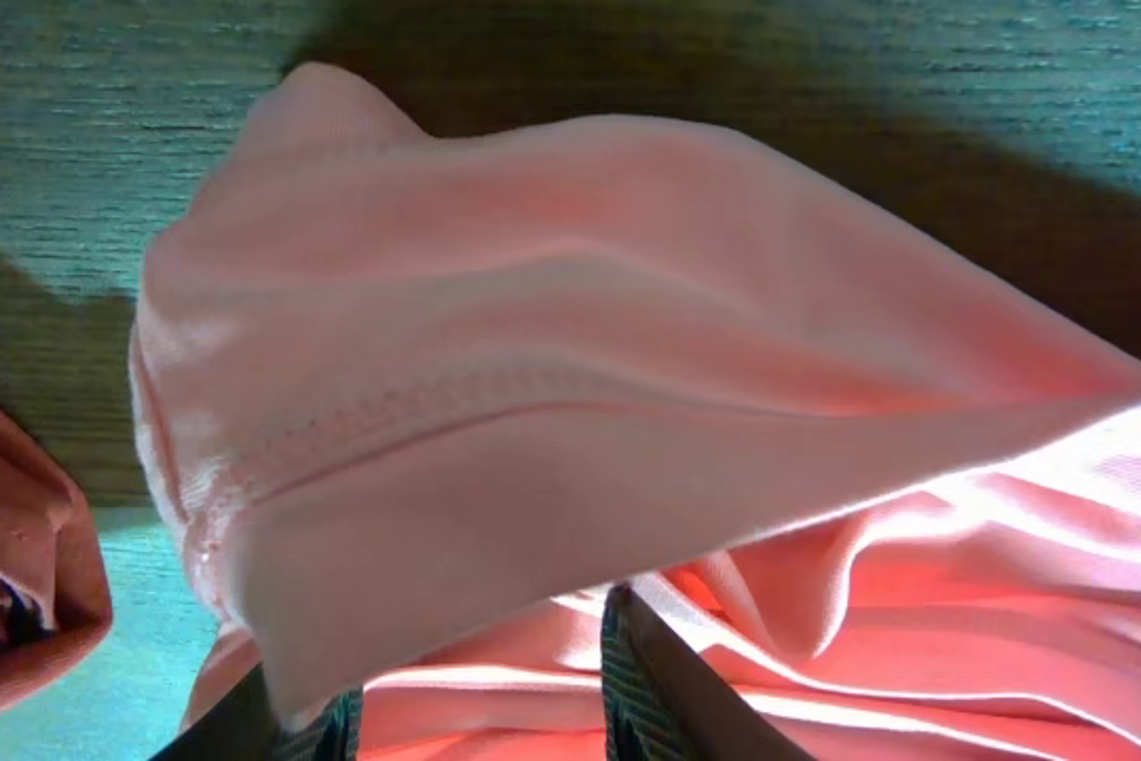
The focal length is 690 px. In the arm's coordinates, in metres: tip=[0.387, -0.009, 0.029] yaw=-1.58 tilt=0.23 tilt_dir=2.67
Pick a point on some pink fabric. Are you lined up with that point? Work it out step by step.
Pink fabric: pixel (556, 358)
Going straight down, the gripper lands at: (502, 443)
Error right in the picture ≈ 0.008 m
Error up in the picture ≈ 0.046 m
Picture right, in the arm's axes = (cos(yaw), sin(yaw)) = (cos(-1.58), sin(-1.58)) = (-0.009, -1.000)
Picture up, in the arm's axes = (-sin(yaw), cos(yaw)) = (1.000, -0.009)
Move = error right × picture right + error up × picture up = 0.008 × (-0.009, -1.000) + 0.046 × (1.000, -0.009) = (0.046, -0.008) m
Target = tip + move = (0.387, -0.009) + (0.046, -0.008) = (0.433, -0.017) m
Distance to move = √(0.046² + (-0.008)²) = 0.047 m
Lined up (within 0.02 m)? 0.047 ≥ 0.02, so no
